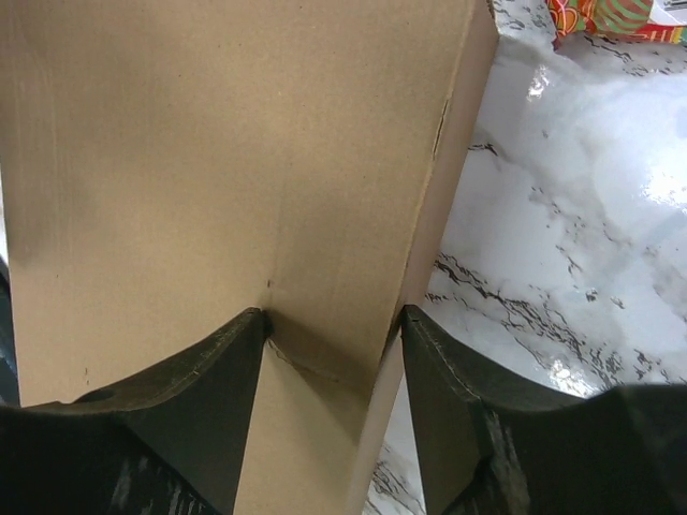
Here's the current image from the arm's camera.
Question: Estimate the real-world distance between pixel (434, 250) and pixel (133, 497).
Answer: Just about 12.8 cm.

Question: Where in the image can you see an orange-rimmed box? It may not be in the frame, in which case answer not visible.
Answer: not visible

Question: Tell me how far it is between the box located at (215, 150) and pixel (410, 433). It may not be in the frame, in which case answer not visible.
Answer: approx 15.5 cm

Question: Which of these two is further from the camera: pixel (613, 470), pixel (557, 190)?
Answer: Pixel (557, 190), I'd say.

